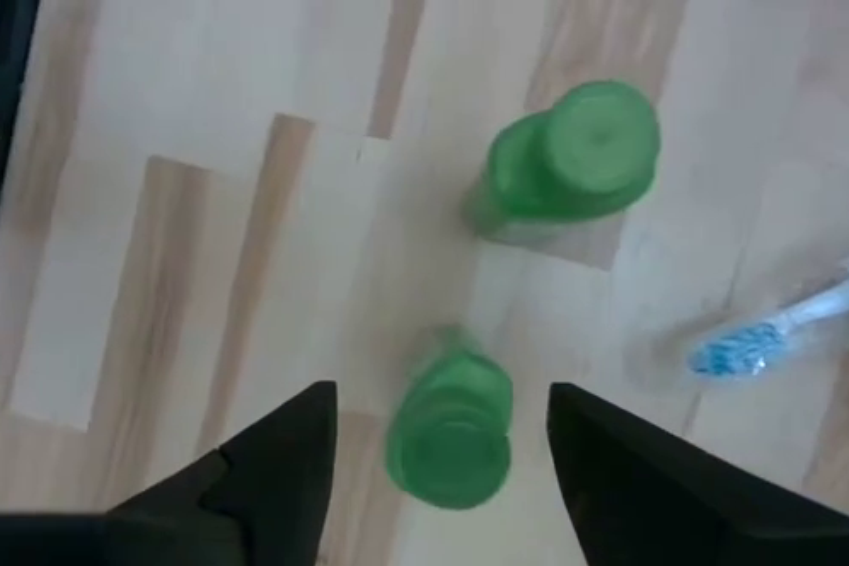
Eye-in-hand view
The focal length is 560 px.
1. Estimate the left/right move needed to align the gripper with the small green bottle at column 570, row 167. I need it in millimeters. A rough figure will do.
23 millimeters right
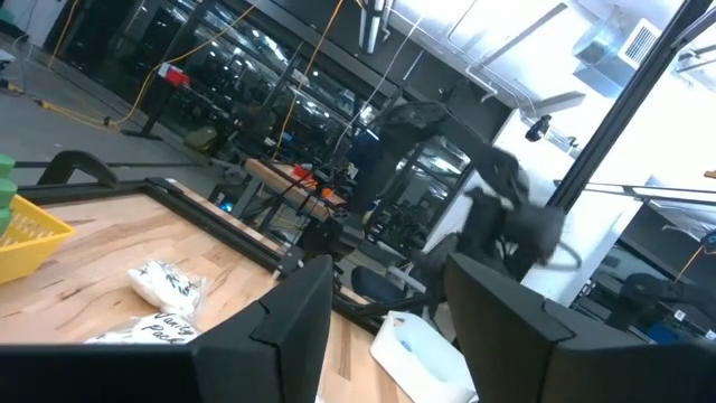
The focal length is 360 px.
2. Estimate the left/right move needed to align the gripper with the yellow basket at column 43, row 225. I need it in millimeters. A rough figure will do.
334 millimeters left
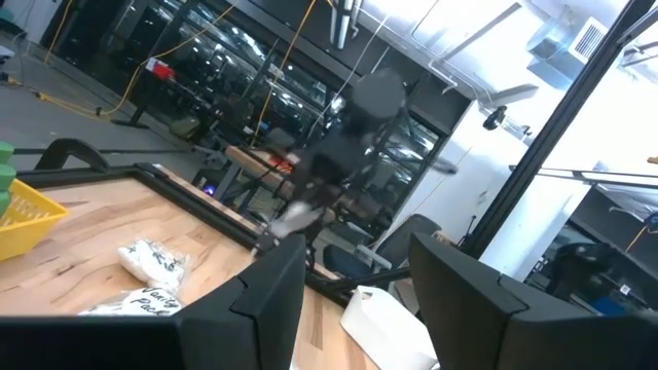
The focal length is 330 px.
3. Estimate the left/right move needed to align the gripper with the yellow basket at column 16, row 234. I need it in millimeters. A rough figure will do.
316 millimeters left
